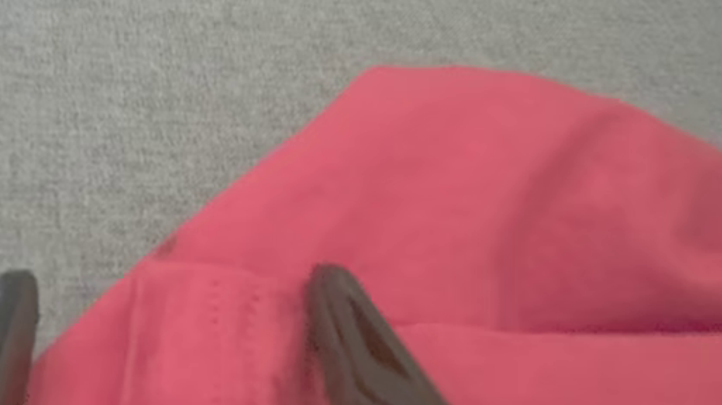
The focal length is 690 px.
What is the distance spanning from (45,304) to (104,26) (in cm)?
7.6

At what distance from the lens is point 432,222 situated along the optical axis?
11.8 cm

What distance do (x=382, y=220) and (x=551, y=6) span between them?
0.139m

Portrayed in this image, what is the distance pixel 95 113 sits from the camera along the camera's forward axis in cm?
13.9

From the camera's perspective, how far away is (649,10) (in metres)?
0.249

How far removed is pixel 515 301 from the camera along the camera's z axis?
0.119 metres

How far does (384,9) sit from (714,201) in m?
0.098

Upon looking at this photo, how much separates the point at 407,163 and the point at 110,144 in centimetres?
6.0

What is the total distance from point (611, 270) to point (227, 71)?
0.296 feet

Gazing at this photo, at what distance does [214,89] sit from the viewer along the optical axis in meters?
0.156

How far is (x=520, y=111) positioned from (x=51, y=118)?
0.295 feet

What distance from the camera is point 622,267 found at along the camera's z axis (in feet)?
0.398

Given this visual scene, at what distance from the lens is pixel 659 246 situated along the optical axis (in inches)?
4.83

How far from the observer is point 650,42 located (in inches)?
9.25

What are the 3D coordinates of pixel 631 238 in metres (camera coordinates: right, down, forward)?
(0.041, 0.006, 0.122)

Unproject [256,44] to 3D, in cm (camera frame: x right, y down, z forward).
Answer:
(-2.5, -3.9, 17.1)

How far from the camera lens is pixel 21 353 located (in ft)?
0.265

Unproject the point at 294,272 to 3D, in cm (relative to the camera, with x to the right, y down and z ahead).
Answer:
(-1.0, 1.1, 10.8)
